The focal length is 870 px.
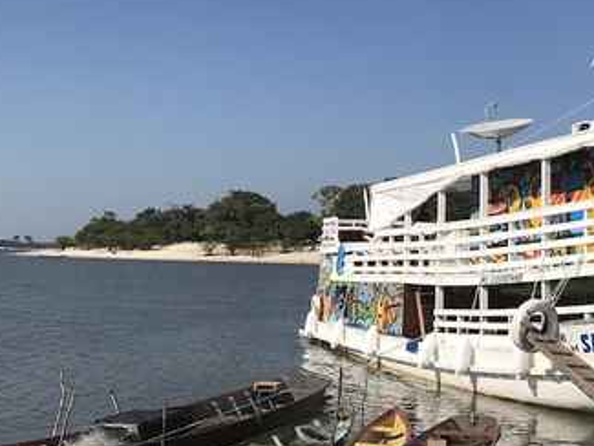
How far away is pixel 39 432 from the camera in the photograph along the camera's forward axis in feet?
70.3

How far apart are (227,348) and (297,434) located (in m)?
21.4

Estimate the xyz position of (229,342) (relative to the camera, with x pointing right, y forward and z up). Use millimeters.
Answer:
(-3062, 40796, -5550)

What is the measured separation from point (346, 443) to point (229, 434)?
238 cm

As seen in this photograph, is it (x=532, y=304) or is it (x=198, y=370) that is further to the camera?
(x=198, y=370)

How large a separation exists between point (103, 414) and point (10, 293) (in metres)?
52.9

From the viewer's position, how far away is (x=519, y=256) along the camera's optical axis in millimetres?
20775

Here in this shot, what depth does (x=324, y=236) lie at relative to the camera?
32690mm

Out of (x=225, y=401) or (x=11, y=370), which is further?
(x=11, y=370)

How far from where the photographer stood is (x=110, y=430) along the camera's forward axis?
16.8 metres

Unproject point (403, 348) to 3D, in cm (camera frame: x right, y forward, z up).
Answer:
(310, 2514, -367)

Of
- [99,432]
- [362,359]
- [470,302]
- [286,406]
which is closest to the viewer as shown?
[99,432]

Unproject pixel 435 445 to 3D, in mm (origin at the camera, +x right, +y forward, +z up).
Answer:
(2505, 15431, -4031)

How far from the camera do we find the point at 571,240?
61.6ft

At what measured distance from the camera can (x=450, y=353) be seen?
73.9 feet

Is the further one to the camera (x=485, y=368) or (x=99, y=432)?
(x=485, y=368)

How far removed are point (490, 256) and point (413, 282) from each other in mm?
3297

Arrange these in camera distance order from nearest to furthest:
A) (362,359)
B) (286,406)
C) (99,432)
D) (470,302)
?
(99,432), (286,406), (470,302), (362,359)

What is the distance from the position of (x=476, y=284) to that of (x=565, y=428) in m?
4.31

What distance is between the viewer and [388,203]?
25.6m

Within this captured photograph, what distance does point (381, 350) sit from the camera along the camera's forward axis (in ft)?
87.3

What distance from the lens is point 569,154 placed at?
64.7 feet

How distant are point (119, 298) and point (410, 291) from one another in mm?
46118
